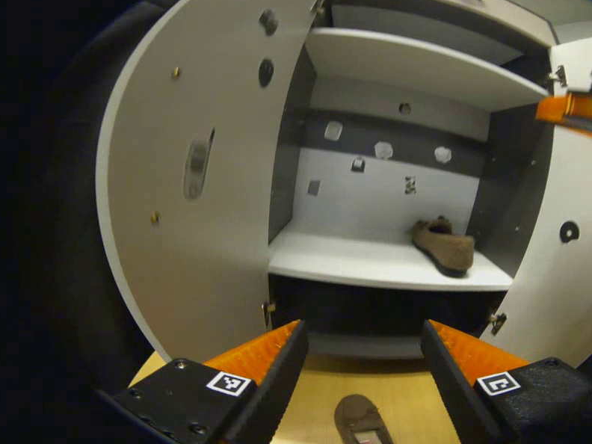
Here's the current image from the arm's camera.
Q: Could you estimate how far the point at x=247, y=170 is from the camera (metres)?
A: 0.260
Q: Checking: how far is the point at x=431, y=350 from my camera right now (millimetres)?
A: 101
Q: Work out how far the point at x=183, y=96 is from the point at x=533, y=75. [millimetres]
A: 616
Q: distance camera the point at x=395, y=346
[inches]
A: 17.4
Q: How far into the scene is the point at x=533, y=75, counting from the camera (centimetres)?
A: 21.4
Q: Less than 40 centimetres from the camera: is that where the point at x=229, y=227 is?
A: Yes
